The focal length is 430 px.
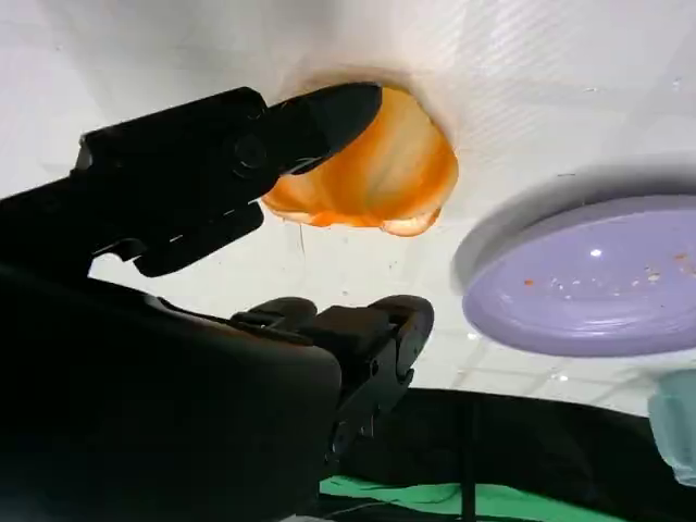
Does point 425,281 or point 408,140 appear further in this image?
point 425,281

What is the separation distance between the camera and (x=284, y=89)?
20.1 centimetres

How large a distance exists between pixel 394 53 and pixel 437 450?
82.9 cm

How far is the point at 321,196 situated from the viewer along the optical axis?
0.20 meters

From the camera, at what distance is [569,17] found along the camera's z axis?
16.0 cm

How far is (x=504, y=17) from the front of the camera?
0.534 feet

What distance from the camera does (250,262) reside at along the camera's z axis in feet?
1.08

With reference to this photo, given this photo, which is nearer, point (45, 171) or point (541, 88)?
point (541, 88)

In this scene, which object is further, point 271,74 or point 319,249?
point 319,249

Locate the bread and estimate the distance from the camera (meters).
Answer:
(370, 163), 0.195 meters

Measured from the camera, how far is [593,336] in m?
0.35

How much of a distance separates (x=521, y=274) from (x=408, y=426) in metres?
0.66

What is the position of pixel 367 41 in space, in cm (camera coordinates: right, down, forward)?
(0.8, -9.4, 17.7)

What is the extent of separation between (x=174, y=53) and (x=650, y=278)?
1.041ft

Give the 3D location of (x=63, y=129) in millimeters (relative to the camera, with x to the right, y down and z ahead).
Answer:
(-155, -74, 230)

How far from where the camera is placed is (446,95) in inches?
7.63

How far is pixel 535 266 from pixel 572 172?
0.285ft

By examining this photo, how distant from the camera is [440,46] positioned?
0.17 m
